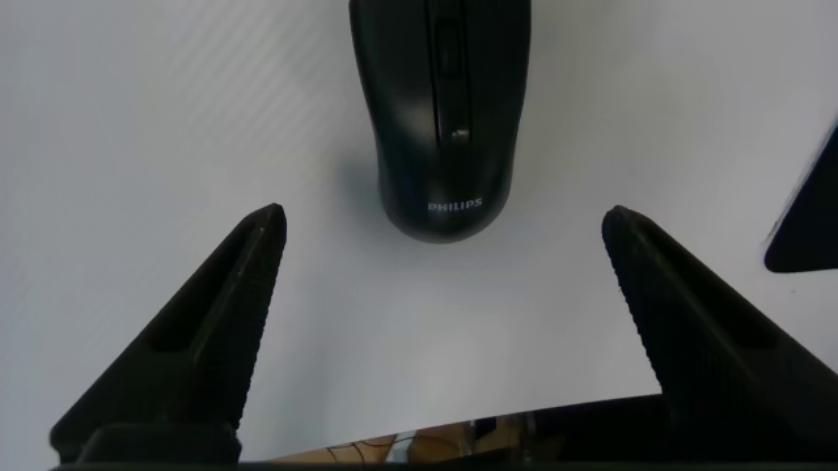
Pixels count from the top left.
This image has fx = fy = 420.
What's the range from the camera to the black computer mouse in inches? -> 5.3 inches from the camera.
